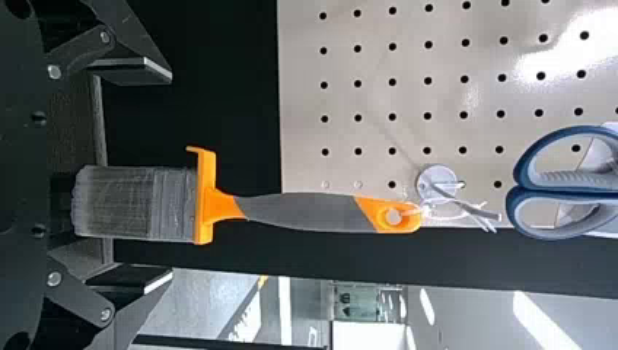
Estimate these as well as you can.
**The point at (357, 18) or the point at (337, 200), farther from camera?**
The point at (357, 18) is farther.

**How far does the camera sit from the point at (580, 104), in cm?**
I'd estimate 25.8cm.

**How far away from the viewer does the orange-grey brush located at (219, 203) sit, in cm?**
21.9cm from the camera.

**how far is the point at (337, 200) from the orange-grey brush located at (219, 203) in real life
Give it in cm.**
8.2cm or so.

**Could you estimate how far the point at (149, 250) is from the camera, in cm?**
I'd say 38.4cm.

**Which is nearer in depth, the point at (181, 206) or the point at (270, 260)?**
I'd say the point at (181, 206).

